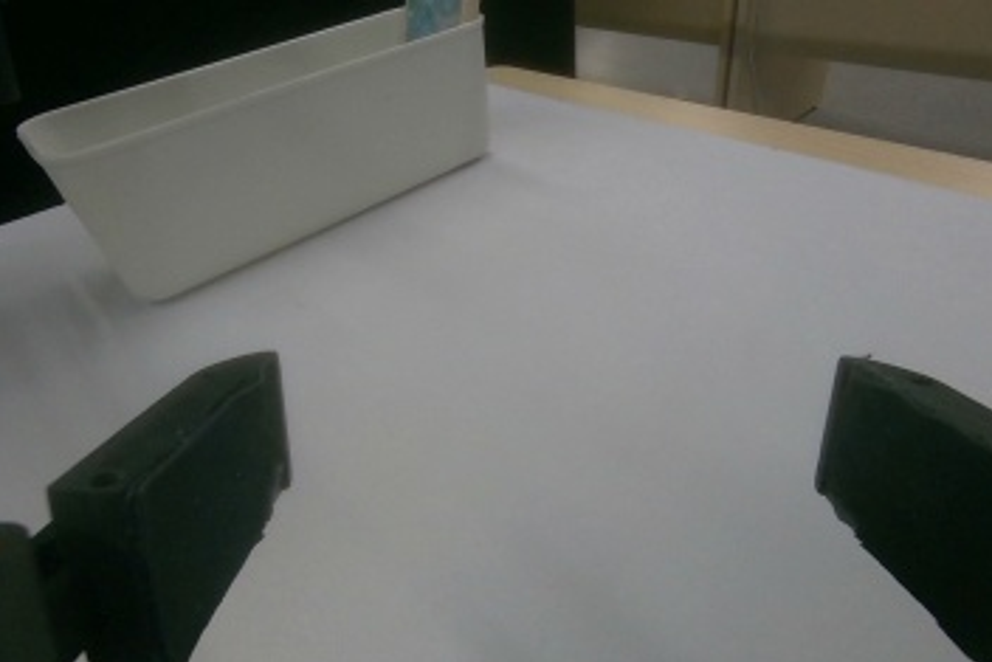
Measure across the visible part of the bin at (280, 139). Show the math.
Physical size ~ 26.0 cm
Opposite edges: (78, 214), (485, 88)
Size in the image = sqrt((485 - 78)**2 + (214 - 88)**2) = 426 px
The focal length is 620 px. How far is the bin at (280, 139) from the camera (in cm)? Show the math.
Distance from the camera = focal length * physical size / size in the image = 620 * 26.0 / 426 = 37.8 cm
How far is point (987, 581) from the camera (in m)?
0.066
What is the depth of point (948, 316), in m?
0.271
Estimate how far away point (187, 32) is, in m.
0.566
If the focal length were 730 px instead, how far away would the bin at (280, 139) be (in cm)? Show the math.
Distance from the camera = focal length * physical size / size in the image = 730 * 26.0 / 426 = 44.6 cm
